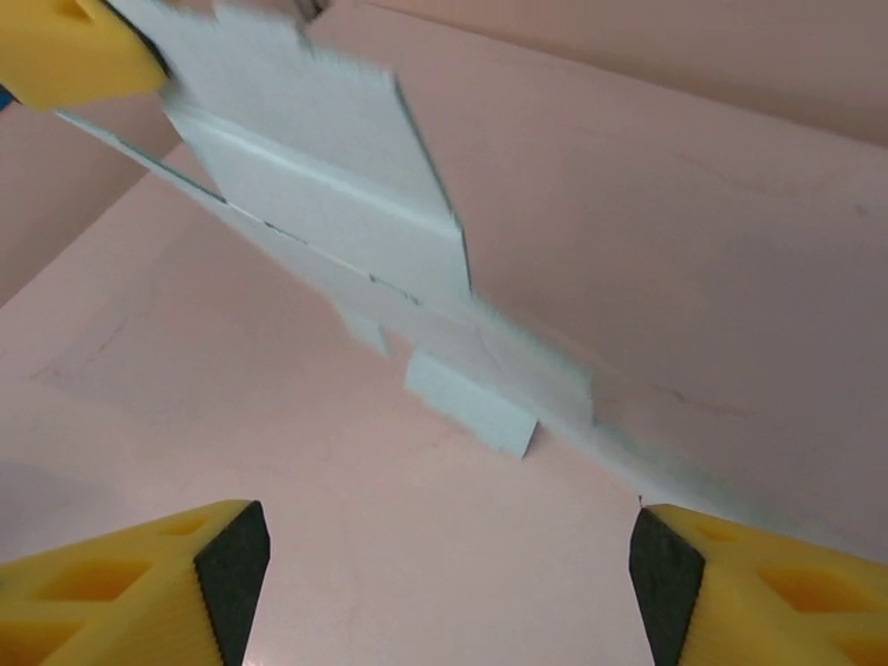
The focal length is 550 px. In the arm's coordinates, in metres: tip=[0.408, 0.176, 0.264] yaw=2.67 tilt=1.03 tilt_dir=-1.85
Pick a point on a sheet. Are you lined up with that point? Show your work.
Sheet: pixel (319, 181)
Spot straight below the gripper: (584, 613)
Gap right in the image ≈ -0.027 m
Gap up in the image ≈ 0.077 m
Image right, in the arm's axes = (cos(yaw), sin(yaw)) = (cos(2.67), sin(2.67)) = (-0.891, 0.454)
Image up, in the arm's axes = (-sin(yaw), cos(yaw)) = (-0.454, -0.891)
Move = gap right * image right + gap up * image up = -0.027 * (-0.891, 0.454) + 0.077 * (-0.454, -0.891) = (-0.011, -0.081) m
New position = tip + move = (0.408, 0.176) + (-0.011, -0.081) = (0.397, 0.095) m
Length of the move = sqrt((-0.011)^2 + (-0.081)^2) = 0.082 m
Lined up (within 0.02 m)? 0.082 >= 0.02, so no
